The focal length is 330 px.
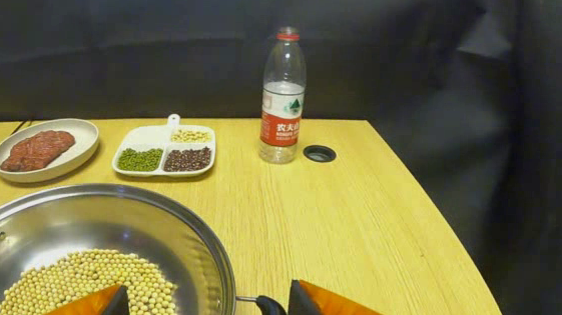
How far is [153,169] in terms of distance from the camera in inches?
17.45

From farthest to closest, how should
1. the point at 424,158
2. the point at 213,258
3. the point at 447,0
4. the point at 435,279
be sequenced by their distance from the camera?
the point at 424,158 → the point at 447,0 → the point at 435,279 → the point at 213,258

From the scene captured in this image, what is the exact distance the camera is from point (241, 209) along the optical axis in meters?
0.400

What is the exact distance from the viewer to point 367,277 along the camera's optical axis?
0.311 metres

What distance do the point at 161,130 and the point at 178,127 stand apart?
0.107ft

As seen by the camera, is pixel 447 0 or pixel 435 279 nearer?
pixel 435 279

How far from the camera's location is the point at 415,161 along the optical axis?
69.8cm

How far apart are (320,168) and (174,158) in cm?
22.7

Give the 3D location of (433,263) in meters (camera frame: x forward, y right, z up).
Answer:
(0.330, 0.186, -0.136)

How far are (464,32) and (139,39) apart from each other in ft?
2.179

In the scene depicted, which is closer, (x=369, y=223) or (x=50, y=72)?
(x=369, y=223)

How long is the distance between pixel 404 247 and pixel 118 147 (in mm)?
485

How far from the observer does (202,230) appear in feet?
0.842

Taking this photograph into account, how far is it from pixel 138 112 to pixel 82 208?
0.384m

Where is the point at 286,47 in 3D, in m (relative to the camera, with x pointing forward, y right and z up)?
(0.430, 0.013, 0.175)

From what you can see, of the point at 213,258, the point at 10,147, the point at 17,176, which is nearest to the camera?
the point at 213,258

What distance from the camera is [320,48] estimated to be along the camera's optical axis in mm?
587

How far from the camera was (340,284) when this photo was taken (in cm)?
30.1

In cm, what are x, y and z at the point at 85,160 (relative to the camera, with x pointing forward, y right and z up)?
(44.7, -31.1, -0.5)

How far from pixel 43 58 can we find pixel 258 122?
490mm

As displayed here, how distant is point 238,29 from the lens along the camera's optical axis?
1.820ft

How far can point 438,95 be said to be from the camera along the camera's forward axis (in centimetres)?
62.4

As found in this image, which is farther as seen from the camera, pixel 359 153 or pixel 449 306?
pixel 359 153
